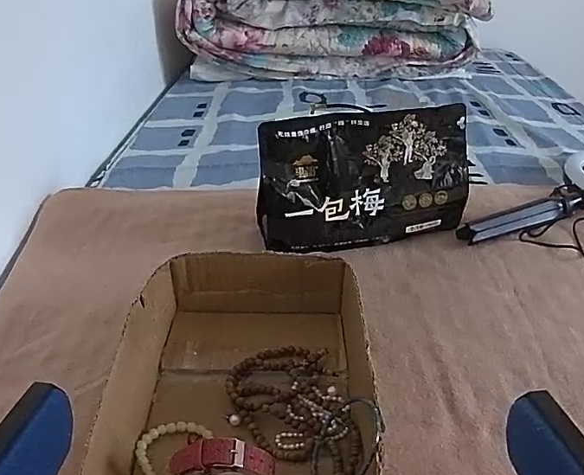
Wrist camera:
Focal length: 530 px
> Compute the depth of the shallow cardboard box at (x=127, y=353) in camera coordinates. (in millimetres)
~376 millimetres.
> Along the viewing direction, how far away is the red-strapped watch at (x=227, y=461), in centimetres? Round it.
~29 centimetres.
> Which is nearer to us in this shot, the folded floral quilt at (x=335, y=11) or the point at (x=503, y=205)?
The point at (x=503, y=205).
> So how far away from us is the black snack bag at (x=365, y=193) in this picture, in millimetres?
~567 millimetres.
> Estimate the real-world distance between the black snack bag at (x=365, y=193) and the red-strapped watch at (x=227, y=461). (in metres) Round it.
~0.35 metres.
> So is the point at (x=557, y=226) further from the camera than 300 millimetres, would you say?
Yes.
